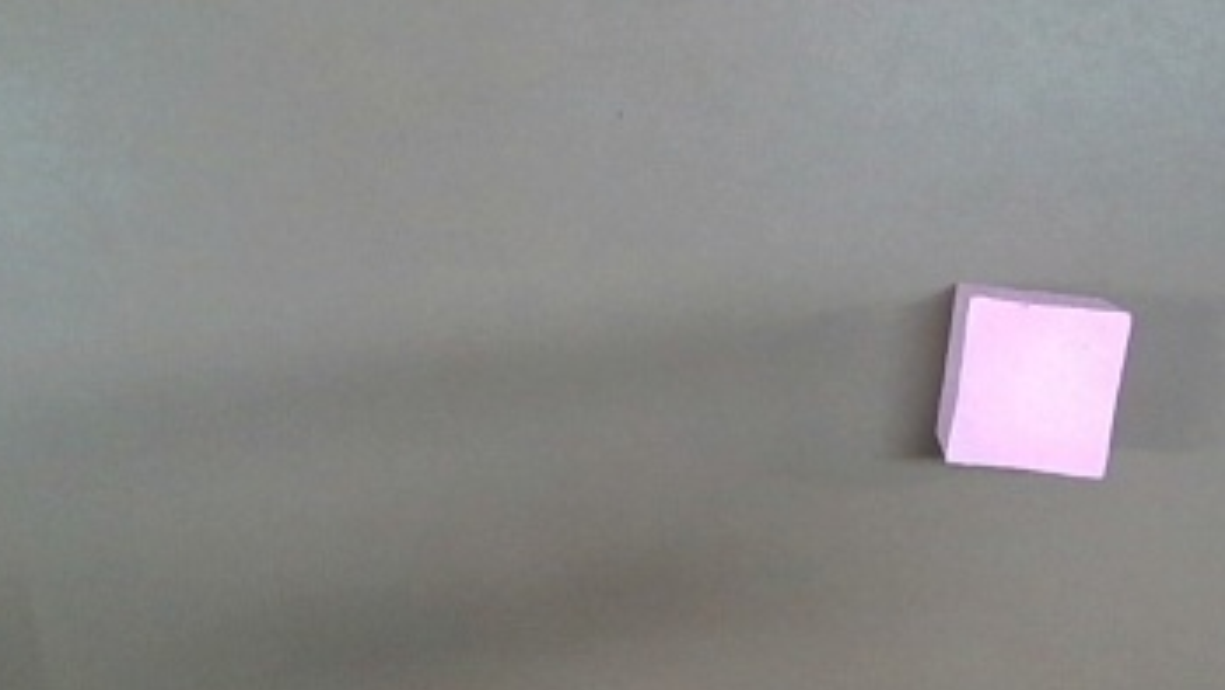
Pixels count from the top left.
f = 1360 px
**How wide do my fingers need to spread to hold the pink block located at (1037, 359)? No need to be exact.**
0.06 m

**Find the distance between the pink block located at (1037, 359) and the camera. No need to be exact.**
Maybe 0.49 m.

